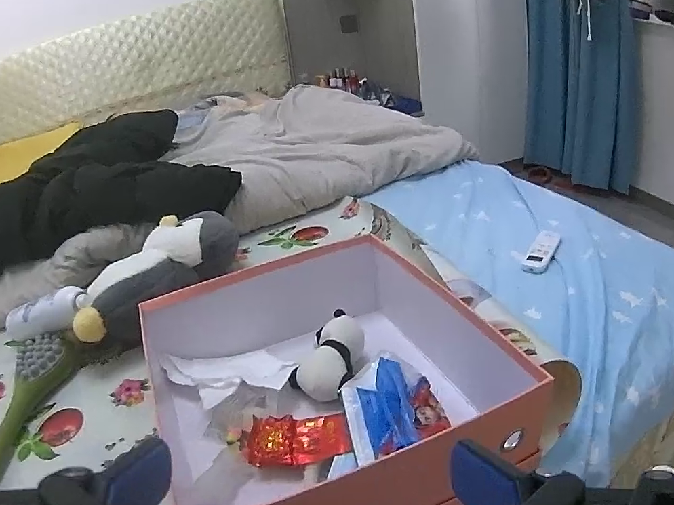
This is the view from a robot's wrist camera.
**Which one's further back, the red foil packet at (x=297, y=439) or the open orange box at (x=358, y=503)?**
The red foil packet is further.

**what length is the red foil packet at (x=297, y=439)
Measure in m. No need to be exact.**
I make the red foil packet at (x=297, y=439) about 0.11 m.

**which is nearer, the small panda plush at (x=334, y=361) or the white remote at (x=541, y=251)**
Going with the small panda plush.

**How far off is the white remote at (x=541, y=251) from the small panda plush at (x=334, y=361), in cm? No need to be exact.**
Just about 44 cm.

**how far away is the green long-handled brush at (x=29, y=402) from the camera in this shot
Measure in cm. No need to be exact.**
61 cm, roughly.

